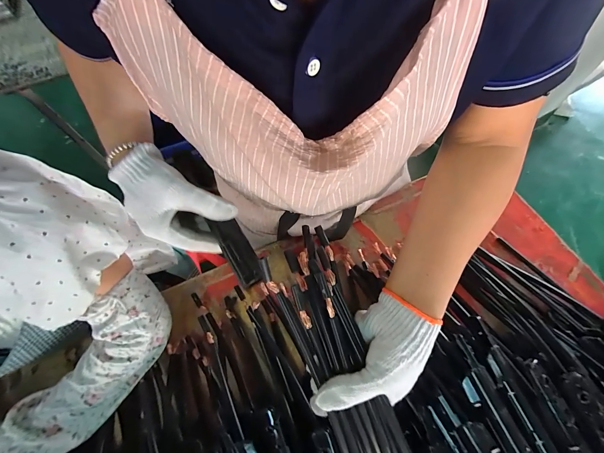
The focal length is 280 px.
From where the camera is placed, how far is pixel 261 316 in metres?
0.456

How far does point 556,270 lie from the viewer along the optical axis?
1.575 ft

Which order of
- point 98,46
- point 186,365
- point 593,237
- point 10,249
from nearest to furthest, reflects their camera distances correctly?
point 10,249 < point 98,46 < point 186,365 < point 593,237

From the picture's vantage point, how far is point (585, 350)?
1.226 ft

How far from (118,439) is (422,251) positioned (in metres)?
0.491

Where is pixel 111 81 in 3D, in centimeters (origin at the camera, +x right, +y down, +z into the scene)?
(-20.9, -15.9, 30.1)

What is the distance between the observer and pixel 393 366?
9.72 inches

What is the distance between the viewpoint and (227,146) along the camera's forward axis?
8.91 inches

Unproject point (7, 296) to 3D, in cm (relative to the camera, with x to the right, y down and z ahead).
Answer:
(-29.0, 6.9, 27.1)

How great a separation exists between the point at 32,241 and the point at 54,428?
0.904 ft

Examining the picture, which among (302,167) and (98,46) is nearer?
(302,167)

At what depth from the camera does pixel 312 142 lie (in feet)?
0.686

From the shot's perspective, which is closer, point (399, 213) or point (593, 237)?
point (399, 213)

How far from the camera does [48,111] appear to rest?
39.85 inches

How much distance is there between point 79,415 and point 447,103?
0.559m

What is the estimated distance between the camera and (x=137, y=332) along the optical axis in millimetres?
356

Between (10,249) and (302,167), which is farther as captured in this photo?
(10,249)

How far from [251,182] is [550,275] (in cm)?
53.5

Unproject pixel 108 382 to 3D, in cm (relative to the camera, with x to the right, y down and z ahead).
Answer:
(-25.1, 20.2, 35.7)

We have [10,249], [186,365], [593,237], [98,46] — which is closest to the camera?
[10,249]

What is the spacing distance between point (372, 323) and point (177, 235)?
0.224 m

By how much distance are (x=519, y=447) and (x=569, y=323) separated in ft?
0.653

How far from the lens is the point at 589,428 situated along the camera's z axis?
31.7 centimetres
